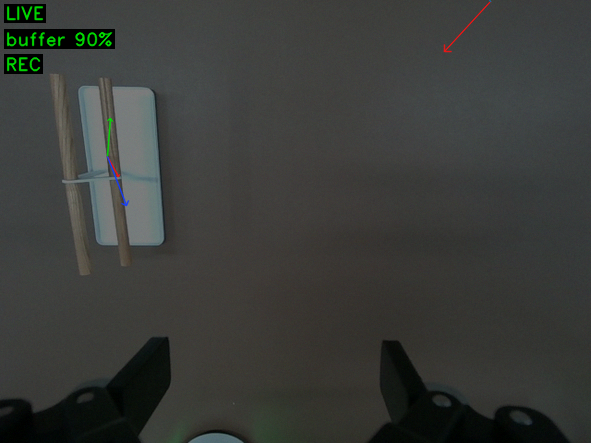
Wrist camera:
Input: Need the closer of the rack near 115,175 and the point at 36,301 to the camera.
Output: the rack near 115,175
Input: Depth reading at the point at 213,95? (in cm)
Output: 53.0 cm
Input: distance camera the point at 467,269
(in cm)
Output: 63.0 cm
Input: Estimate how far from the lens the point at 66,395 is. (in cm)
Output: 63.9 cm
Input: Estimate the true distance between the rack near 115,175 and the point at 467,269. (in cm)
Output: 57.8 cm
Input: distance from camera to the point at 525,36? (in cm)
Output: 53.9 cm
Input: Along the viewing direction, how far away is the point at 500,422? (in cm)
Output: 9.6 cm
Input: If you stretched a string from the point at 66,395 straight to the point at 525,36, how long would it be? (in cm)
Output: 97.3 cm
